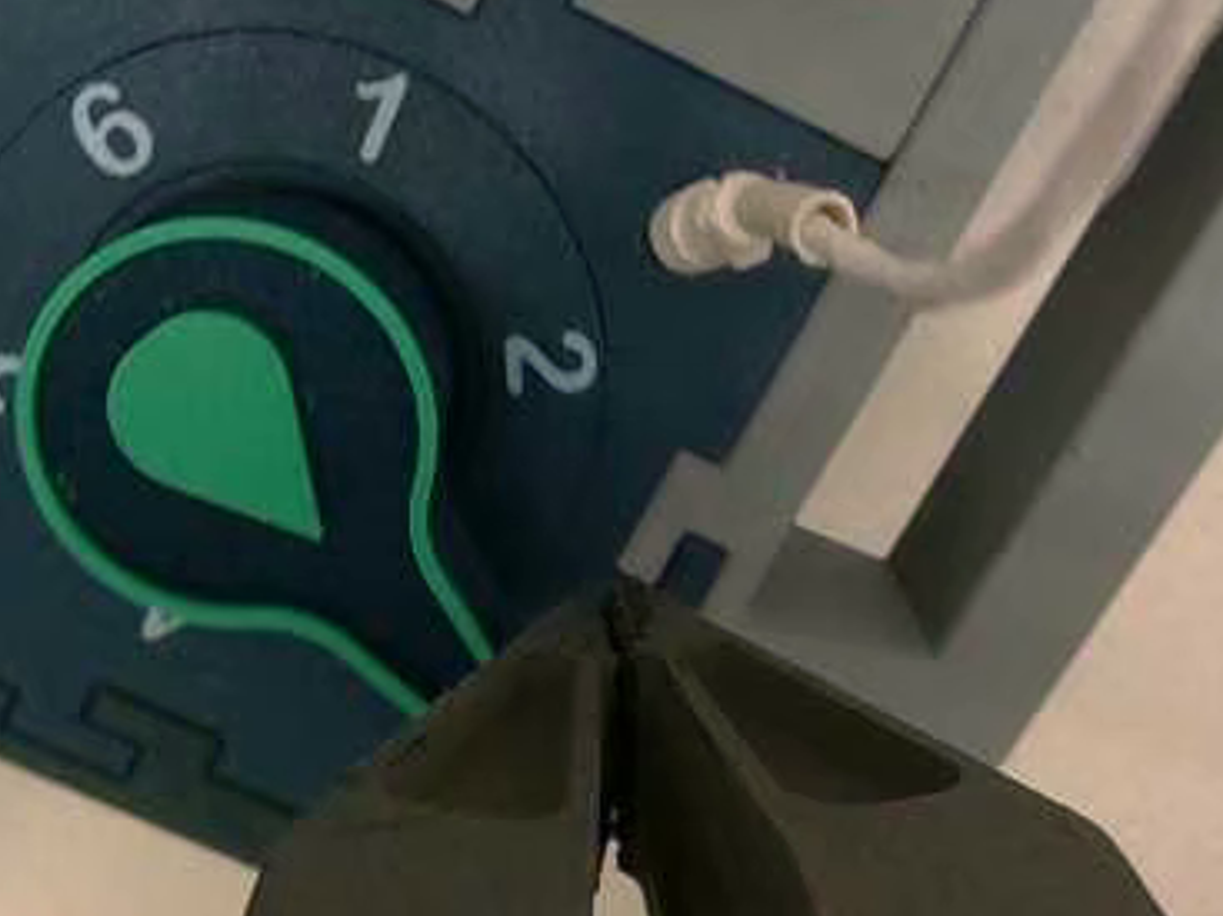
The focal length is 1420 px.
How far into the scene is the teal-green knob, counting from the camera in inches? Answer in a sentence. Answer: I'd estimate 5.3 in.
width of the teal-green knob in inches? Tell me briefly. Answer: About 1.6 in across.
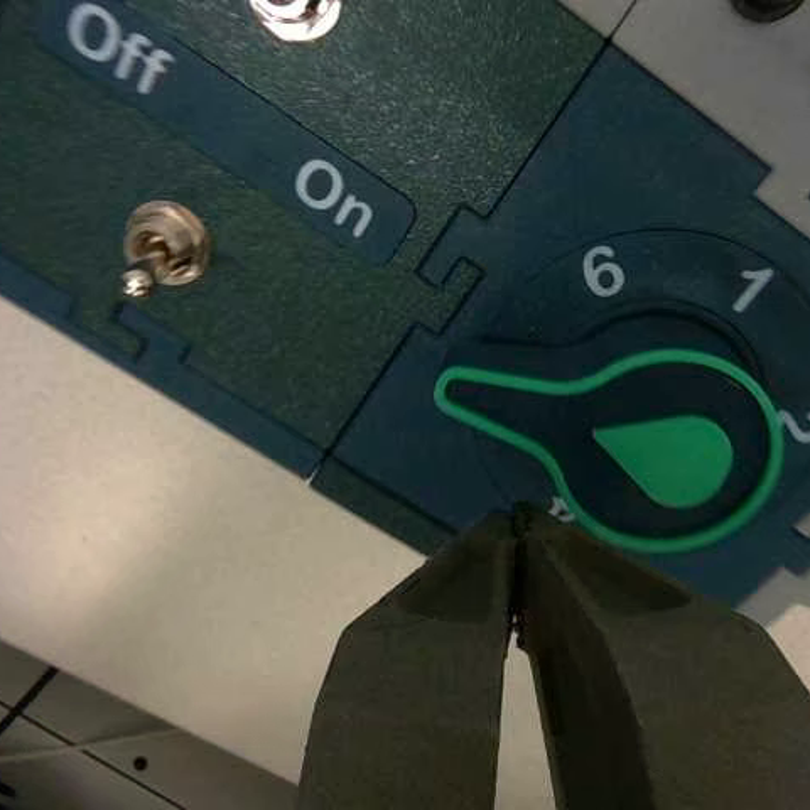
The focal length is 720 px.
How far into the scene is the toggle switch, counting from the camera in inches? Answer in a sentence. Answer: I'd estimate 5.4 in.
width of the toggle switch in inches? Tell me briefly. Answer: About 0.6 in across.
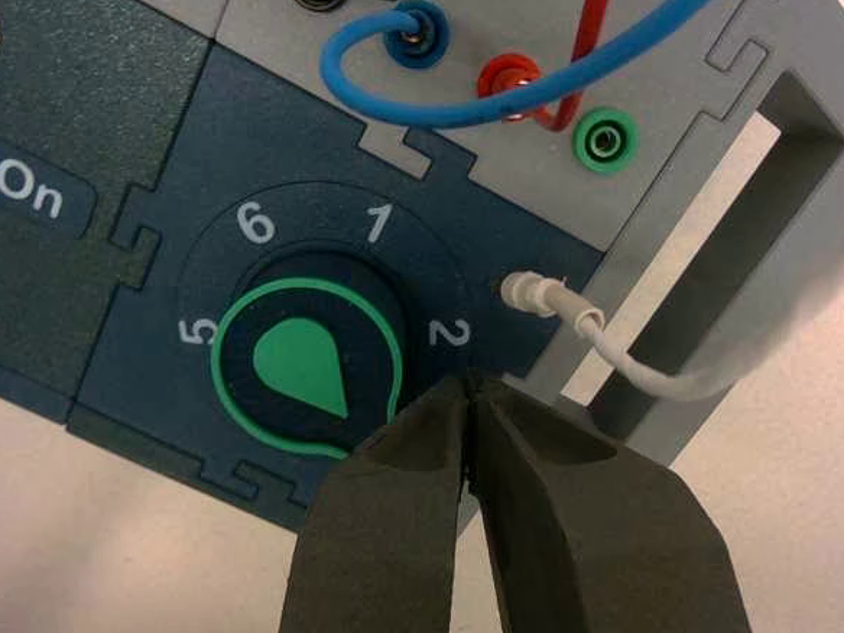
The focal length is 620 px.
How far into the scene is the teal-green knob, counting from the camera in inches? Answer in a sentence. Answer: I'd estimate 5.1 in.
